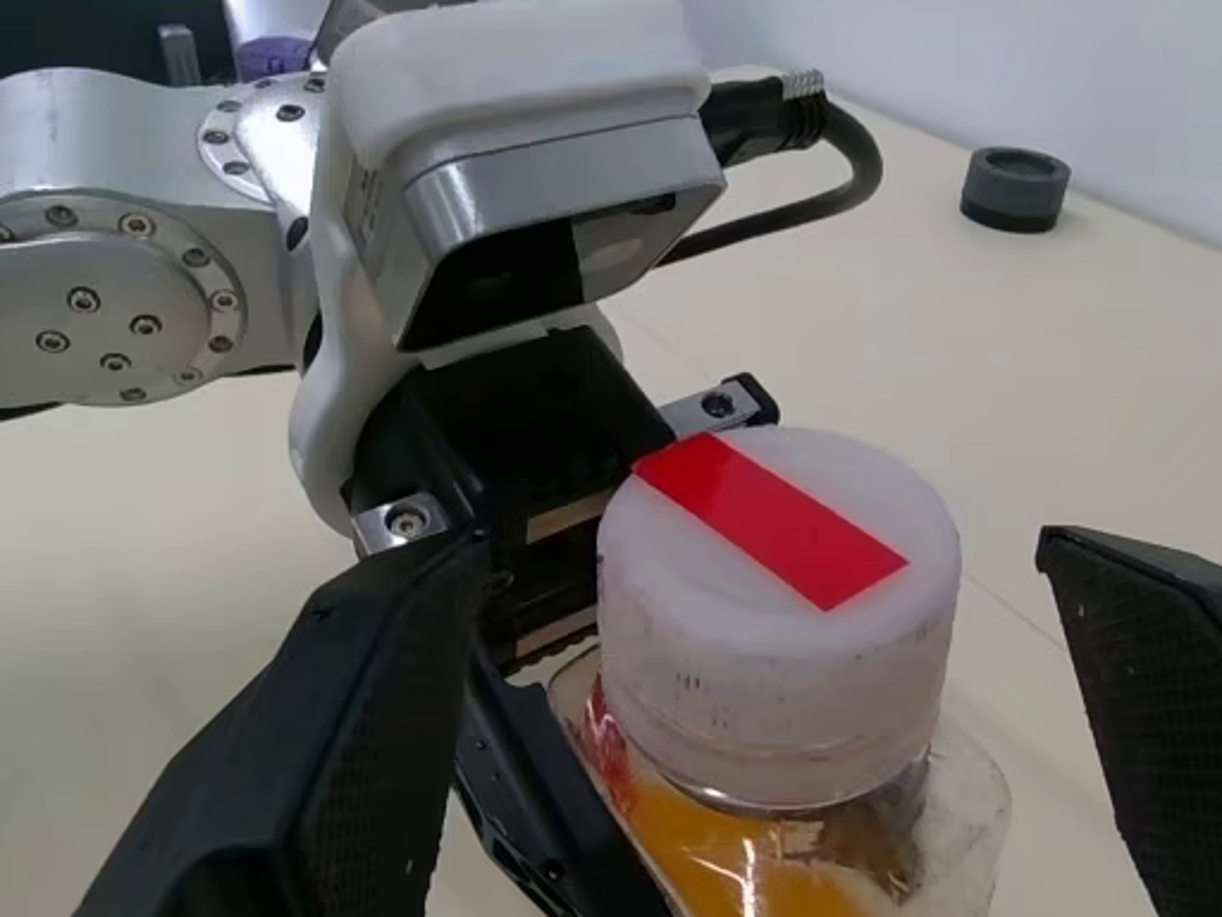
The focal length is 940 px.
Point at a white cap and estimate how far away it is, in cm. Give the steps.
Position in the image: (769, 700)
Endpoints: (600, 618), (953, 618)
Size in the image = 953 - 600 = 353 px
Actual size ≈ 4.0 cm
Depth = focal length × actual size / size in the image = 940 × 4.0 / 353 = 10.7 cm
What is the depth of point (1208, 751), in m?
0.073
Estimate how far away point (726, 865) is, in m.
0.114
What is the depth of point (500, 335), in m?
0.162
